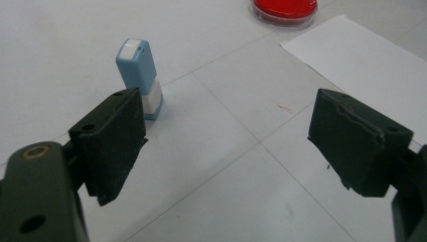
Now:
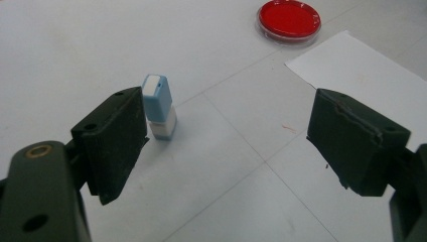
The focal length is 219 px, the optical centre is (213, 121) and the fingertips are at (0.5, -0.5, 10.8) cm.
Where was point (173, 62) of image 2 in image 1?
[161, 41]
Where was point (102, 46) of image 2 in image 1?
[84, 25]
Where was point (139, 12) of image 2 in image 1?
out of view
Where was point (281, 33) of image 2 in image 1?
[276, 14]
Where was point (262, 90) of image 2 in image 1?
[256, 70]
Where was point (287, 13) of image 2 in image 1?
out of view
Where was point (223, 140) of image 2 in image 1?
[213, 120]
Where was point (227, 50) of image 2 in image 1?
[218, 31]
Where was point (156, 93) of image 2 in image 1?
[135, 57]
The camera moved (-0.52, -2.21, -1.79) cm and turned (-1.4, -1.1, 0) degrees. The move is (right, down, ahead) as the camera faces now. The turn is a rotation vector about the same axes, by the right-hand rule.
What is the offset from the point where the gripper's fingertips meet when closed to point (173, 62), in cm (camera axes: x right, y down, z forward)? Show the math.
In image 1: (161, 41)
Lens distortion: small
With the camera's turn undone = (161, 41) rotated by (1.4, 1.1, 0) degrees = (165, 35)
Shift in y = 35 − 62 = -27 px
Pixels from centre = 35 − 121 = -86 px
Depth = (focal length × move down − pixels from centre × move ahead) ÷ shift = (219 × (-2.21) − (-86) × (-1.79)) ÷ (-27) = (-483.99 − 153.94) ÷ (-27) = -637.93 ÷ (-27) = 23.6 cm
Right of the camera = (x − centre x) × depth ÷ focal length = (173 − 213) × 23.6 ÷ 219 = -4.3 cm
Down from the camera = (y − centre y) × depth ÷ focal length = (62 − 121) × 23.6 ÷ 219 = -6.4 cm
Offset = (right, down, depth) − fingertips = (-4.3, -6.4, 23.6) − (0.5, -0.5, 10.8) = (-4.8, -5.9, 12.8) cm
Between the fingers? no
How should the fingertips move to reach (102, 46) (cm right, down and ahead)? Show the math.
In image 1: (84, 25)
Lens distortion: small
With the camera's turn undone = (84, 25) rotated by (1.4, 1.1, 0) degrees = (88, 20)
Shift in y = 20 − 46 = -26 px
Pixels from centre = 20 − 121 = -101 px
Depth = (focal length × move down − pixels from centre × move ahead) ÷ shift = (219 × (-2.21) − (-101) × (-1.79)) ÷ (-26) = (-483.99 − 180.79) ÷ (-26) = -664.78 ÷ (-26) = 25.6 cm
Right of the camera = (x − centre x) × depth ÷ focal length = (102 − 213) × 25.6 ÷ 219 = -13.0 cm
Down from the camera = (y − centre y) × depth ÷ focal length = (46 − 121) × 25.6 ÷ 219 = -8.8 cm
Offset = (right, down, depth) − fingertips = (-13.0, -8.8, 25.6) − (0.5, -0.5, 10.8) = (-13.5, -8.3, 14.8) cm
Between the fingers? no
